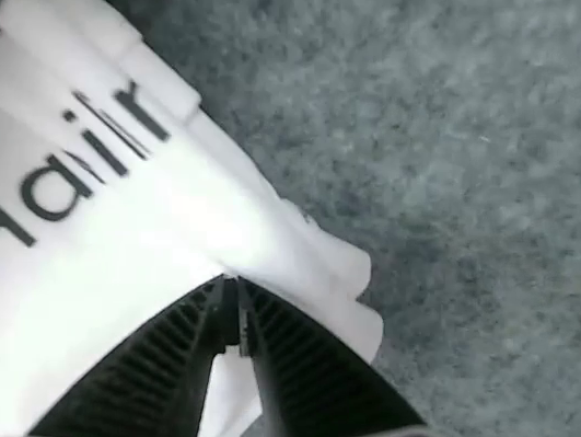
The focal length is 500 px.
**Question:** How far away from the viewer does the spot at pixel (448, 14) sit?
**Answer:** Around 10.6 centimeters.

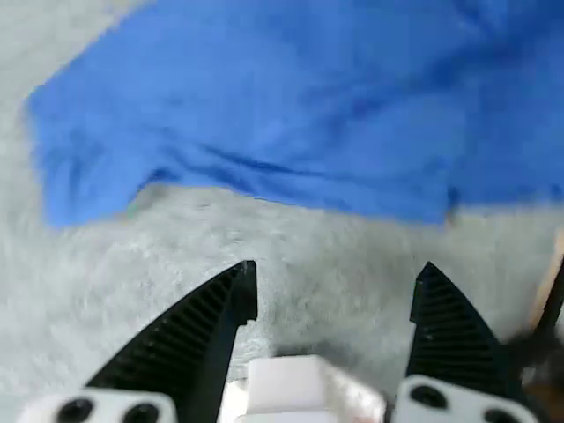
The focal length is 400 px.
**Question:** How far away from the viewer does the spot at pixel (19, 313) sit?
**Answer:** Around 26.6 centimeters.

